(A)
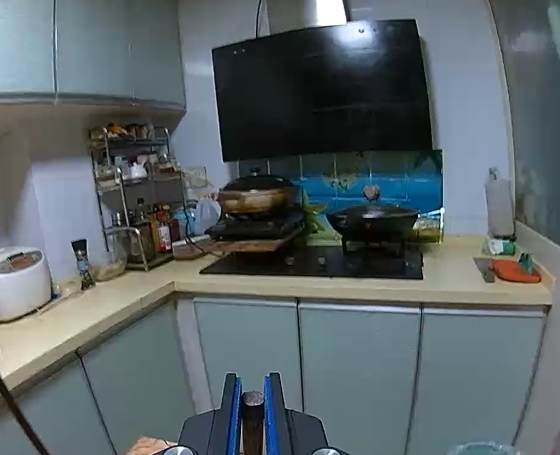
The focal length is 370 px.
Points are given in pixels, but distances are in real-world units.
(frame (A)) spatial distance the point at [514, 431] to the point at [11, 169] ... 1.98 m
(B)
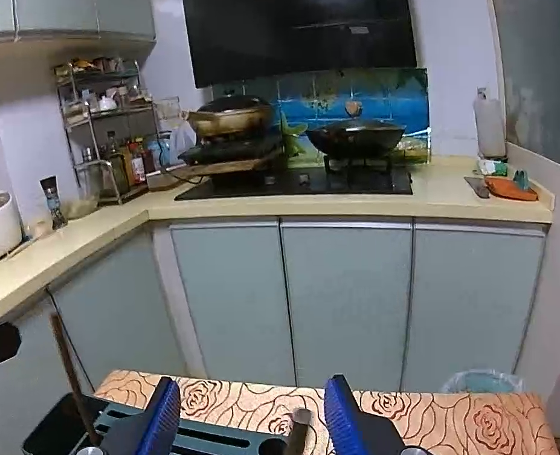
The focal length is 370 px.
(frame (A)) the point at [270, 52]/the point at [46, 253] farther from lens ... The point at [270, 52]
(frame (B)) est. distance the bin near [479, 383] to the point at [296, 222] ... 0.73 m
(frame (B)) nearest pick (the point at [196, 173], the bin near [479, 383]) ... The bin near [479, 383]
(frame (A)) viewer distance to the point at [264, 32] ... 1.49 m
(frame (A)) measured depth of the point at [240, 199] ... 1.27 m
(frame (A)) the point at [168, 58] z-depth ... 1.56 m
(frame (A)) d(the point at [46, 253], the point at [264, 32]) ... 1.26 m
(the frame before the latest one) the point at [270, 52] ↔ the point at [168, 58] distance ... 0.50 m
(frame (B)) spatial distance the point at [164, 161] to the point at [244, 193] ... 0.57 m
